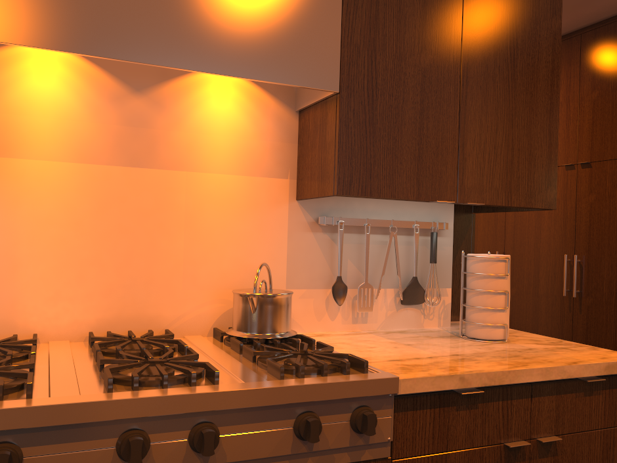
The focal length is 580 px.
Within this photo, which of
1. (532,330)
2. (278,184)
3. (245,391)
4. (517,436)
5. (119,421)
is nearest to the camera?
(119,421)

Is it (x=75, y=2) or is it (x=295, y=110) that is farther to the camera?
(x=295, y=110)

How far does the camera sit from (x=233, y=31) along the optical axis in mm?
1592

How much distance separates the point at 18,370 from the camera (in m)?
1.29

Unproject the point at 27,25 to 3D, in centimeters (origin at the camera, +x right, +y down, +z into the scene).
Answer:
(-67, -49, 138)

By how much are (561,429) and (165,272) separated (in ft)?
4.10

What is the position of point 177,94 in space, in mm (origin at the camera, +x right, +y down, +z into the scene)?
(-413, -433, 1838)

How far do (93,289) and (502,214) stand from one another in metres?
3.13

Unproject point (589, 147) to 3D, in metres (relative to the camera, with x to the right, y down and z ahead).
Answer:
(1.67, -0.50, 3.47)

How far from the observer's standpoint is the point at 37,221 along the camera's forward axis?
167 centimetres

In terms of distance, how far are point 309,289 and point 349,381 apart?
2.37 feet

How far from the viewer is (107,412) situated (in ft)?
3.63

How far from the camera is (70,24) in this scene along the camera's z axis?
56.0 inches

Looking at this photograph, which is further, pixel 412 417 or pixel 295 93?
pixel 295 93

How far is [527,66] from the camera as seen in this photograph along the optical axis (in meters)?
2.03

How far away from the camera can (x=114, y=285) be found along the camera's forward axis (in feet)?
5.77

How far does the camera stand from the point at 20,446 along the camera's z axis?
1.06 m

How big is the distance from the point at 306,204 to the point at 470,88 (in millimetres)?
669

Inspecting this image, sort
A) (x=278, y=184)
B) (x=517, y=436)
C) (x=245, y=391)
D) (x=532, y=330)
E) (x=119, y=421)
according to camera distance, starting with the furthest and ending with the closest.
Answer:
(x=532, y=330) > (x=278, y=184) > (x=517, y=436) > (x=245, y=391) > (x=119, y=421)

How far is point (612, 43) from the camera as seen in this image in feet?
11.0

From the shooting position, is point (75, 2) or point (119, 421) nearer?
point (119, 421)

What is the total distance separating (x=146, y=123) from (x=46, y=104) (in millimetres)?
283

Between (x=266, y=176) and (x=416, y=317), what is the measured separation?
0.79m
